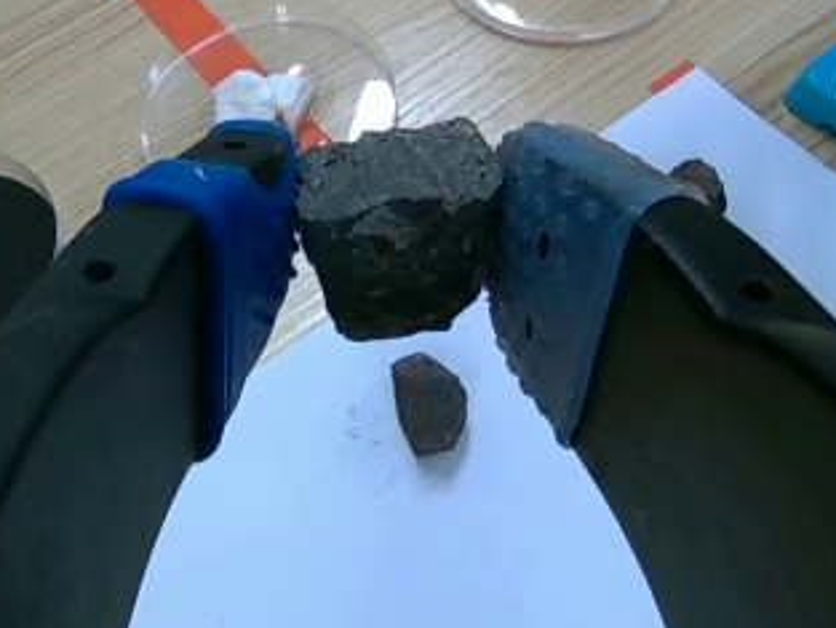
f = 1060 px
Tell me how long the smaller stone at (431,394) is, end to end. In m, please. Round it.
0.03
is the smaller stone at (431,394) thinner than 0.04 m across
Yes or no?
Yes.
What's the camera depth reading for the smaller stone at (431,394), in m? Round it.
0.29
